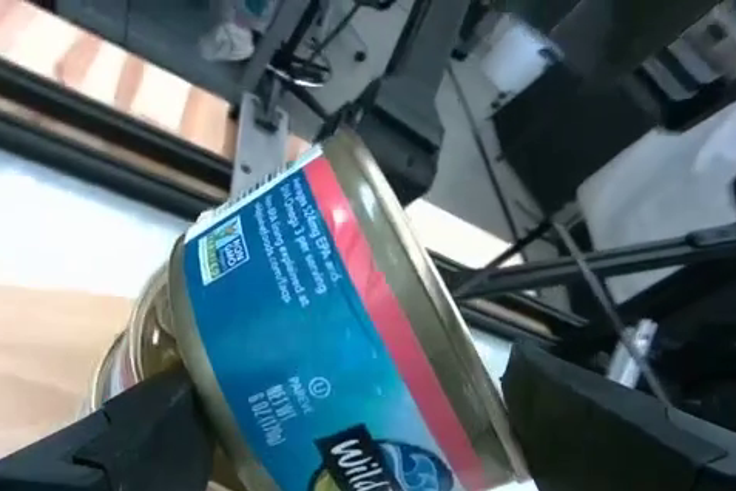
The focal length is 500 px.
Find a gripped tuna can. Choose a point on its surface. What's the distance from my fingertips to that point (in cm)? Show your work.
Where the fingertips would meet: pixel (362, 369), depth ≈ 11.0 cm
Gripped tuna can: pixel (354, 406), depth ≈ 8.7 cm
Ahead = object depth − fingertip depth = 8.7 − 11.0 = -2.3 cm
Right of the fingertips ≈ -0.4 cm
Down from the fingertips ≈ 0.3 cm
Straight-line distance = √(ahead² + right² + down²) = √((-2.3)² + (-0.4)² + 0.3²) = 2.4 cm
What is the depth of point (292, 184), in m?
0.093
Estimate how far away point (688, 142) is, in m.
2.251
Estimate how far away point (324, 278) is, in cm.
8.5
